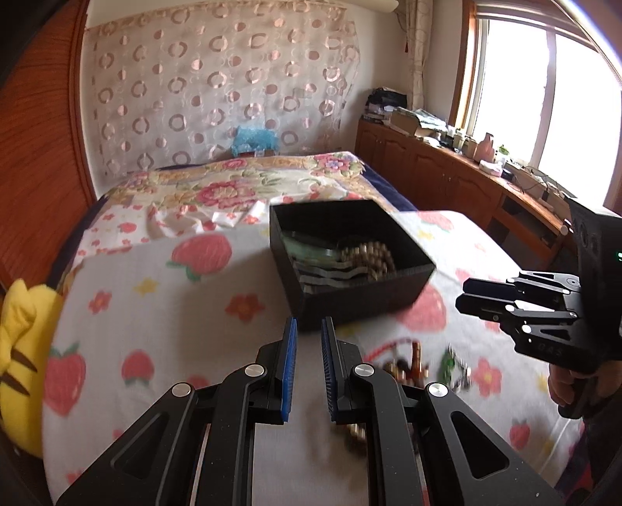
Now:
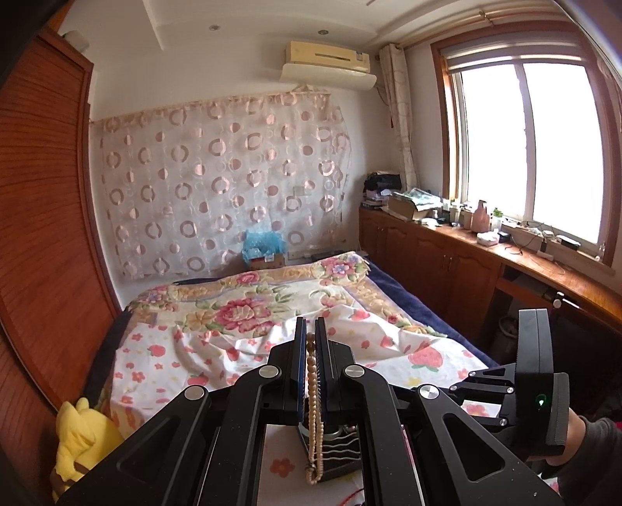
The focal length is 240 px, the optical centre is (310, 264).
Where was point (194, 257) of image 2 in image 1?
[180, 151]
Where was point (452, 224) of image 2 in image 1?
[454, 149]
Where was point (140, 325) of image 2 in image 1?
[114, 207]
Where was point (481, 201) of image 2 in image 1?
[488, 134]
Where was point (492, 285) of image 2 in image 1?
[490, 213]
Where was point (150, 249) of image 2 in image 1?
[136, 145]
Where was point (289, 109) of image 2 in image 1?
[300, 15]
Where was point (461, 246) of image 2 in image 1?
[463, 168]
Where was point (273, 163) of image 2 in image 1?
[275, 63]
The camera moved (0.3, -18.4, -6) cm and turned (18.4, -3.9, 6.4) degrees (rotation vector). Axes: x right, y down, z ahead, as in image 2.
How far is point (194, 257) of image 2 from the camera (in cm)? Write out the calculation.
In image 1: (180, 151)
Lens distortion: too large to triangulate
Estimated depth ~ 192.4 cm
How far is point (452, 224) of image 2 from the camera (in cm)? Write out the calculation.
In image 1: (454, 149)
Lens distortion: too large to triangulate
Estimated depth ~ 158.4 cm
